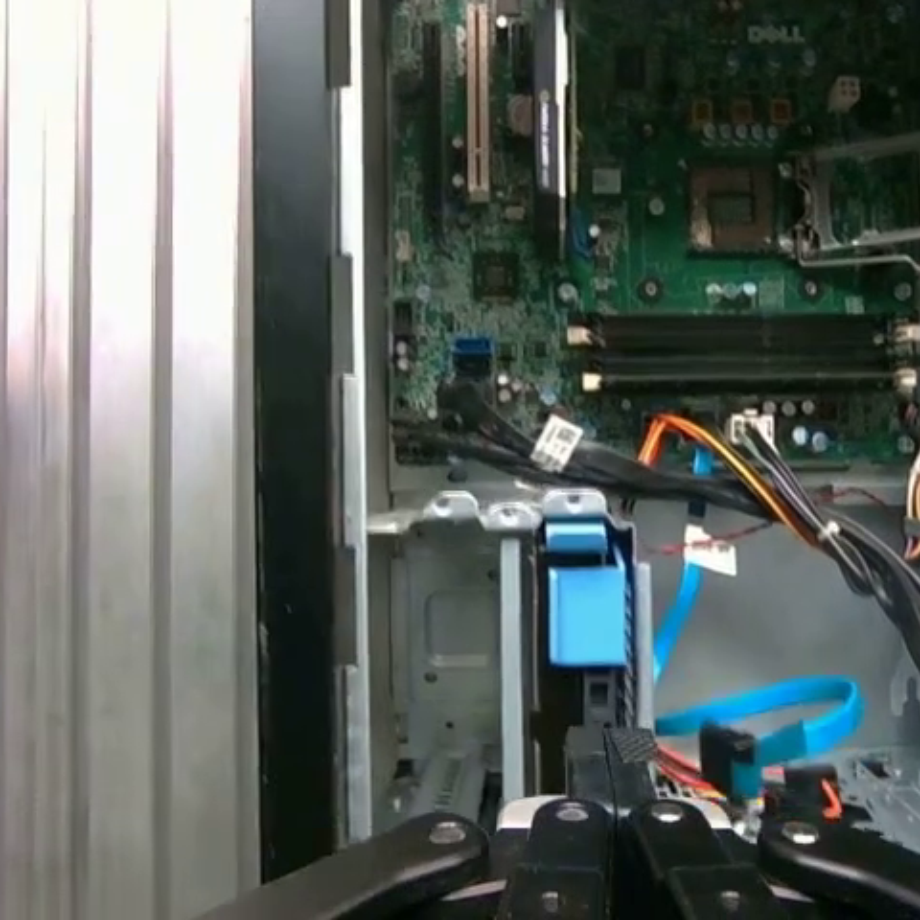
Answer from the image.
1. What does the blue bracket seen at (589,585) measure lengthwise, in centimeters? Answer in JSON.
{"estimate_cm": 4.0}
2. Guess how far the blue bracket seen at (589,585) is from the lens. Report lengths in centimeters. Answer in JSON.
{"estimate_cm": 20.9}
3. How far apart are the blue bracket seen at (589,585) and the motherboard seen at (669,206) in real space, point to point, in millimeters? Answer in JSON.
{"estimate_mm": 215}
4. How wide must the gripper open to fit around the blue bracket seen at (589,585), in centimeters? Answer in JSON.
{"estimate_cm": 2.2}
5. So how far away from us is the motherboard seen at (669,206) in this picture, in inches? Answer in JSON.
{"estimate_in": 13.9}
